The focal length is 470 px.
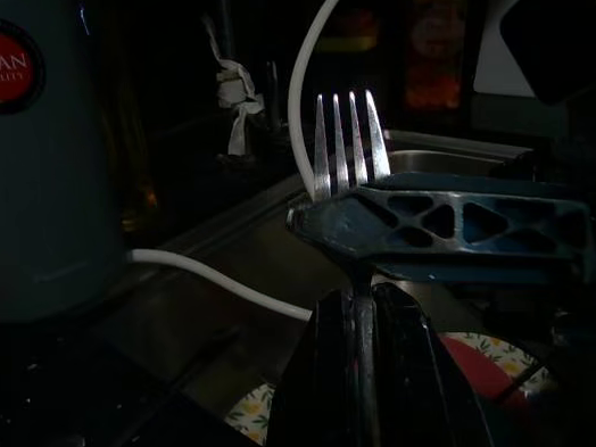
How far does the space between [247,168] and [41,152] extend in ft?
0.84

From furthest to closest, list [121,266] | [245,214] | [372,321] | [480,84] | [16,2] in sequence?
[480,84] → [245,214] → [121,266] → [16,2] → [372,321]

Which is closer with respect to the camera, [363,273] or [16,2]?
[363,273]

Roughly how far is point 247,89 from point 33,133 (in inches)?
9.73

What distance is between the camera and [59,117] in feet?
0.88

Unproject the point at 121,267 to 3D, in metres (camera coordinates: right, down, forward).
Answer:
(-0.127, 0.032, 0.340)

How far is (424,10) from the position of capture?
2.038 feet

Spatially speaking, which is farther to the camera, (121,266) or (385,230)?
(121,266)

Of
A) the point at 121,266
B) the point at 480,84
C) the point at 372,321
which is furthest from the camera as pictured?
the point at 480,84

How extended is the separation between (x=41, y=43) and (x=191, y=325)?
234 millimetres

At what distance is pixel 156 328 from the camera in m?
0.36

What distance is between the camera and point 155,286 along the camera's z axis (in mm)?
370

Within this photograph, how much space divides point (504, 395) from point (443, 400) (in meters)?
0.42

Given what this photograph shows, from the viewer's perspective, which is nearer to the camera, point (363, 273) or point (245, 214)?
point (363, 273)

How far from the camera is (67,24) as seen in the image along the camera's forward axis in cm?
26.6

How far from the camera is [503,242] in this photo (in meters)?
0.11

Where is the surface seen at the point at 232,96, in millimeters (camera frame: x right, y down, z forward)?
(-67, -131, 474)

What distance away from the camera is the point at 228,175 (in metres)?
0.50

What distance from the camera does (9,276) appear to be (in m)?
0.28

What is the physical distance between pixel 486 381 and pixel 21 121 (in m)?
0.44

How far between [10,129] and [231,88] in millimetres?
251

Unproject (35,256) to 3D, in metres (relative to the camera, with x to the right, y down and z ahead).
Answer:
(-0.156, 0.020, 0.284)

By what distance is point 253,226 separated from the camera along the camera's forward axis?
17.76 inches
